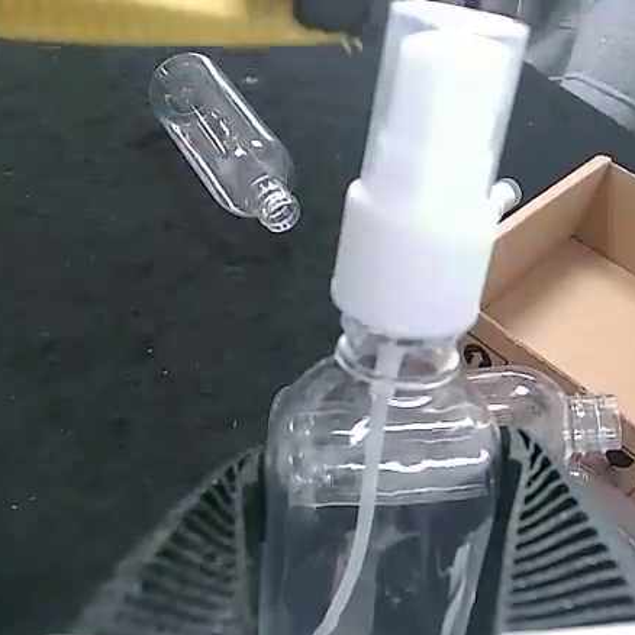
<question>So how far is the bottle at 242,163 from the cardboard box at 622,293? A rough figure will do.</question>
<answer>20 centimeters</answer>
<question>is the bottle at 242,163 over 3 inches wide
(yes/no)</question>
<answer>no</answer>
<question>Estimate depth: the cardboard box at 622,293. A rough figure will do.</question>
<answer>34 centimeters</answer>
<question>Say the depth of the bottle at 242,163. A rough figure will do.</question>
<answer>30 centimeters</answer>
